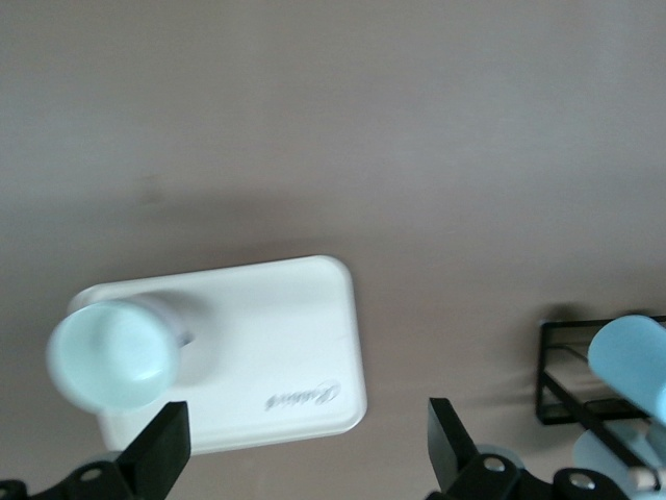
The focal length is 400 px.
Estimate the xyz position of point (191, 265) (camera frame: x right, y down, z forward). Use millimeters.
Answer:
(-160, 12, 446)

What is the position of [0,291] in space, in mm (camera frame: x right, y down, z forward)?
(-373, 41, 445)

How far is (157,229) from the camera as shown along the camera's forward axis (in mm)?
436

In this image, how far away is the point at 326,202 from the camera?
1.432ft

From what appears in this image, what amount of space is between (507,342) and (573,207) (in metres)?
0.172

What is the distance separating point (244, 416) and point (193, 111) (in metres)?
0.351

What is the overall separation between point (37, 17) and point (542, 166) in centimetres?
53.2

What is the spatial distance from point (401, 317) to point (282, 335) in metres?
0.139

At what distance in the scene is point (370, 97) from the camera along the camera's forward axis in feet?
1.360

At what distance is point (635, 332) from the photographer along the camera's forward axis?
388 mm

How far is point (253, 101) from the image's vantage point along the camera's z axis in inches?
16.20

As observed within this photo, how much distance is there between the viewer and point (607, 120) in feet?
1.405

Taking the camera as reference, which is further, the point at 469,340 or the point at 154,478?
the point at 469,340

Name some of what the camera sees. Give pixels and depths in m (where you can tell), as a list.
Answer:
- blue cup (629,359): 0.374 m
- rack (583,396)
- tray (280,343): 0.468 m
- pale bowl (112,353): 0.443 m

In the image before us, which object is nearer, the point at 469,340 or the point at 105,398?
the point at 105,398

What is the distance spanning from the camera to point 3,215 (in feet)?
1.400

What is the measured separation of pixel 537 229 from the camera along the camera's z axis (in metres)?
0.452

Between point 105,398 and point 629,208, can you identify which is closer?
point 105,398
